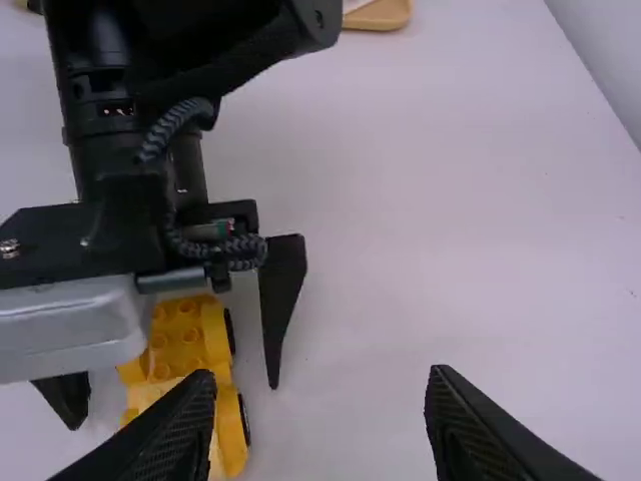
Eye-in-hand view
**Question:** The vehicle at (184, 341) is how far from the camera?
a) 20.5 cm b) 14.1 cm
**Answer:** a

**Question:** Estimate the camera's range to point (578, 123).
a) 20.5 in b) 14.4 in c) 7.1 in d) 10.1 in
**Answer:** b

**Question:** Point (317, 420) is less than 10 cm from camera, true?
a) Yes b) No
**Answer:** b

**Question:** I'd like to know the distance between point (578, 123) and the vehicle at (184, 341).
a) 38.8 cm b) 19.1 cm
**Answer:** a

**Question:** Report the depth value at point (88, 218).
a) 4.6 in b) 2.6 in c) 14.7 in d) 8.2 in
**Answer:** a

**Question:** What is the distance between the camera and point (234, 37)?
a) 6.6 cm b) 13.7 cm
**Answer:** b

